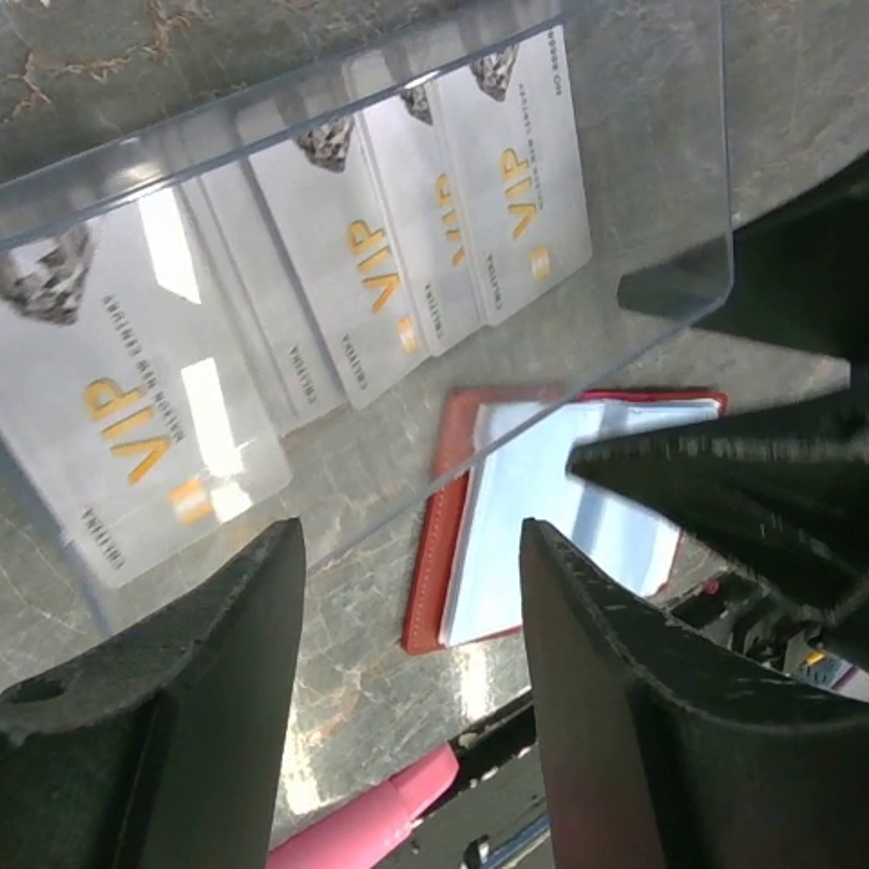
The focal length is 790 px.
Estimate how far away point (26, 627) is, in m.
0.212
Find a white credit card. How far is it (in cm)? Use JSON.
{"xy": [80, 334], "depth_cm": 19.1}
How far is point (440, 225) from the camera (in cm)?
23.8
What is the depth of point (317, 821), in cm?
30.9
